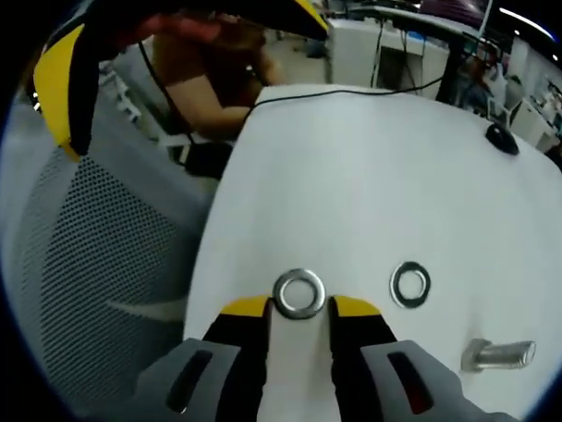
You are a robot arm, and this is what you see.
I want to know how far the large washer located at [299, 294] is from the camera. (in centimetres) -> Roughly 12.6 centimeters
What's the z-distance of the point at [395, 152] from the camera (centimetres)? -> Roughly 18.3 centimeters
Depth reading at the point at [289, 148] (centimetres)? -> Roughly 20.3 centimeters
Tell me the distance from the camera to the point at [390, 226]. (in centimetres) -> Roughly 14.1 centimeters
Looking at this photo, is the point at [291, 293] farther from the camera than the point at [321, 75]? -> No
